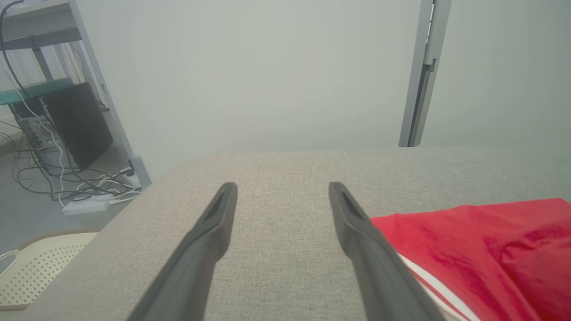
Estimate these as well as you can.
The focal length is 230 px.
| nearer item, the spot at x=116, y=64 vs the garment at pixel x=493, y=247 | the garment at pixel x=493, y=247 |
| nearer item, the spot at x=351, y=158 vs the spot at x=163, y=85 | the spot at x=351, y=158 |
| nearer item, the spot at x=343, y=29 vs the spot at x=356, y=170 | the spot at x=356, y=170 |
| nearer item, the spot at x=492, y=184 vs the spot at x=158, y=159 | the spot at x=492, y=184 |
